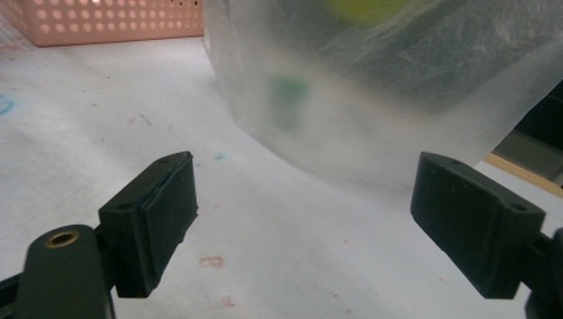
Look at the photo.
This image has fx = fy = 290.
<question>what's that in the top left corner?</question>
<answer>a pink plastic basket with holes</answer>
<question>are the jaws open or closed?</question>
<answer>The jaws are open.</answer>
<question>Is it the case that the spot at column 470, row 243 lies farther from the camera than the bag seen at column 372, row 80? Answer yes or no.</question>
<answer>No.</answer>
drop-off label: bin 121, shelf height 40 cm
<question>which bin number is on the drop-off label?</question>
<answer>bin 121</answer>
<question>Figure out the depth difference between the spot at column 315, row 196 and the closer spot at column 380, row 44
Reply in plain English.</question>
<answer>Relative to the camera, the spot at column 315, row 196 is deeper than the spot at column 380, row 44 by 5.8 centimetres.</answer>
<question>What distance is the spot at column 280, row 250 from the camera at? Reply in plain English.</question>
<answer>The spot at column 280, row 250 has a depth from the camera of 19.8 centimetres.</answer>
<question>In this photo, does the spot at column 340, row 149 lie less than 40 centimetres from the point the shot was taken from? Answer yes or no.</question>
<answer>Yes.</answer>
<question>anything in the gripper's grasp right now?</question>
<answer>no, nothing</answer>
